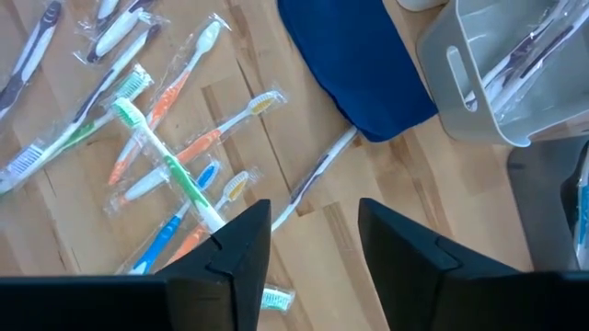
Suppose the blue-accented toothbrush at 205,179 stays put and the gripper edges right from the camera's view. Does the gap between them shrink?
no
Sorting detections by x descending, would the blue-and-white toothbrush at 40,39 come before or after an object sitting exactly at the image centre?
after
Would sliding the blue-and-white toothbrush at 40,39 a little rightward in the image bring it nearer to the blue-accented toothbrush at 205,179?
yes
Which has less clearance from the photo's top edge, the blue-accented toothbrush at 205,179 or the blue-and-white toothbrush at 40,39?
the blue-and-white toothbrush
